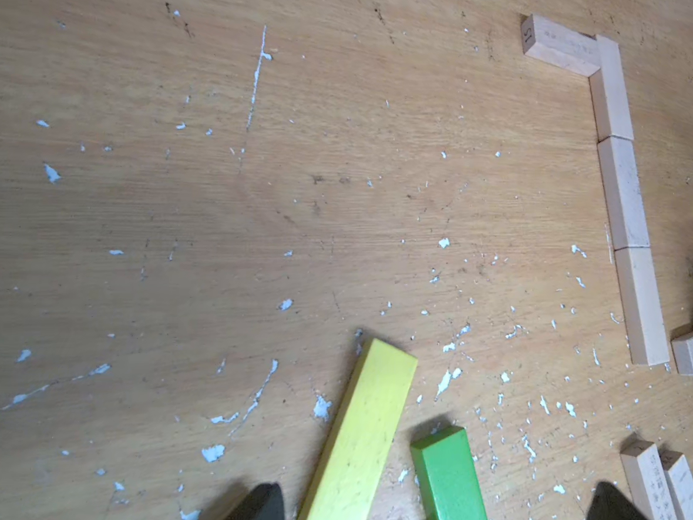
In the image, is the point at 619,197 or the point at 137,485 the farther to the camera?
the point at 619,197

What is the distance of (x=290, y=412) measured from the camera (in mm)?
202

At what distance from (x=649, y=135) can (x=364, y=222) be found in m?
0.32

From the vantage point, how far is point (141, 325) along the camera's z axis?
193mm

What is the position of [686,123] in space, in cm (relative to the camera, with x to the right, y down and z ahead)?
(36.5, -14.0, 36.8)

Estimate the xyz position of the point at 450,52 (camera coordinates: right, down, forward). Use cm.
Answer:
(7.6, -13.9, 27.9)

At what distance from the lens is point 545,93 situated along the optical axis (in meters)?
0.30

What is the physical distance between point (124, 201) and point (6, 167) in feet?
0.13

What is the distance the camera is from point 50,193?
19.4 cm

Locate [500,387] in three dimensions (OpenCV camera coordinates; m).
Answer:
(0.100, 0.077, 0.238)

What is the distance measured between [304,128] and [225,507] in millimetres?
182

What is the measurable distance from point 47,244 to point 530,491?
0.28m

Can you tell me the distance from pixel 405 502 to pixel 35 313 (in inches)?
7.32

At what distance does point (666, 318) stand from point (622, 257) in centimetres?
7.7

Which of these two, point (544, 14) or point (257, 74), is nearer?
point (257, 74)

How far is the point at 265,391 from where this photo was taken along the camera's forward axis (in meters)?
0.20

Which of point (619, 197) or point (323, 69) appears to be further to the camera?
point (619, 197)

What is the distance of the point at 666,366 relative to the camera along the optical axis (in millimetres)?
288

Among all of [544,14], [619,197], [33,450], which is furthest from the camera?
[544,14]

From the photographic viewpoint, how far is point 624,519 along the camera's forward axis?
0.07 metres

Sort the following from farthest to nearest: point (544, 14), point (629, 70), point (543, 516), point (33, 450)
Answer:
point (629, 70), point (544, 14), point (543, 516), point (33, 450)

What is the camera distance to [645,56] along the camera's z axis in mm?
365

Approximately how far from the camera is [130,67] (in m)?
0.21
